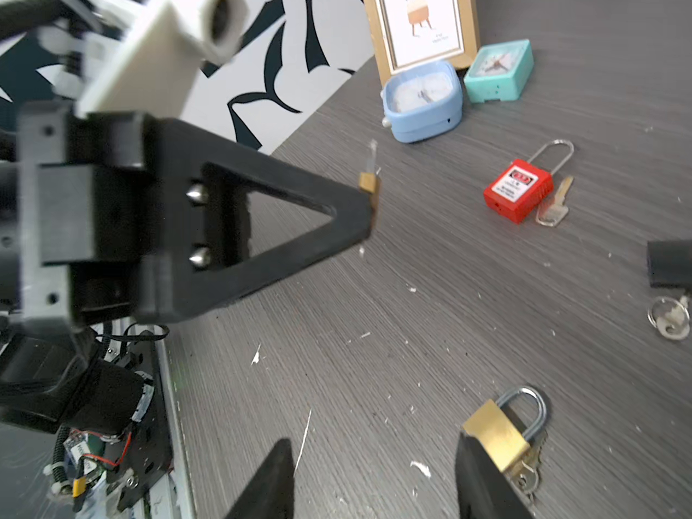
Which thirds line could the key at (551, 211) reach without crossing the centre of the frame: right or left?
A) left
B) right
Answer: B
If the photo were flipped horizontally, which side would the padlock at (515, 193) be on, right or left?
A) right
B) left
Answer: B
